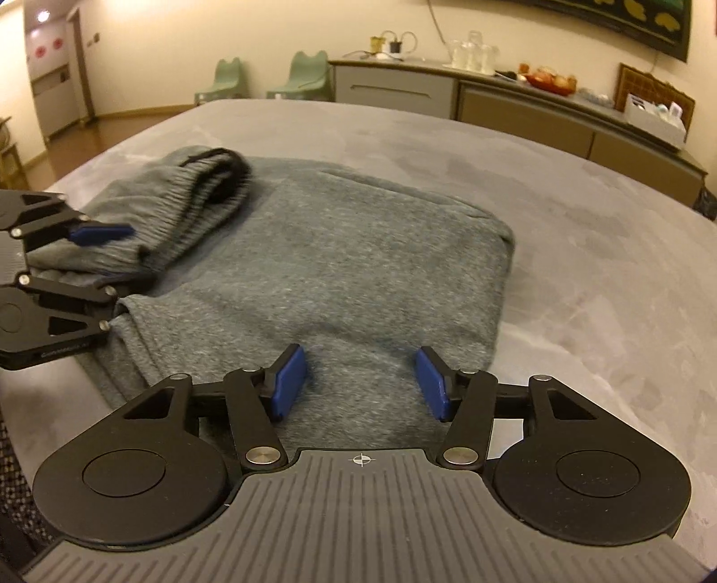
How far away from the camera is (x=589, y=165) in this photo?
0.37 metres

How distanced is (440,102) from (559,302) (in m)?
1.31

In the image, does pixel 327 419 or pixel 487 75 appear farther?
pixel 487 75

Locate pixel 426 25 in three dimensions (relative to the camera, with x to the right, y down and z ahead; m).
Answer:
(0.300, -1.363, 1.223)

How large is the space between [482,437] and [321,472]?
0.116 ft

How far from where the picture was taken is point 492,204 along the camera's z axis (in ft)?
0.80

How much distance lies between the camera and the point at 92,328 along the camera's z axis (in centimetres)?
11.5

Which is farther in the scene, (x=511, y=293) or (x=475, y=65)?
(x=475, y=65)

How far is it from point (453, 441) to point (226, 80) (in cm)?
259.9

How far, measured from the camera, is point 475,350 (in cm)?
12.8

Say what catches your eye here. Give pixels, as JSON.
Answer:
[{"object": "trousers", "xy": [359, 251]}]

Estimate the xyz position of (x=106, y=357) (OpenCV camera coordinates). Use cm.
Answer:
(-11.9, 2.6, 11.8)

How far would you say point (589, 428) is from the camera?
0.204 ft

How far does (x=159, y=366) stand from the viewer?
11.4 cm

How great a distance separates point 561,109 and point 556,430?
1.37 meters

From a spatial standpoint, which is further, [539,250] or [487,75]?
[487,75]

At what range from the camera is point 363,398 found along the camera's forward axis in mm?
118

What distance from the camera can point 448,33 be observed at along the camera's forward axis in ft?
3.97
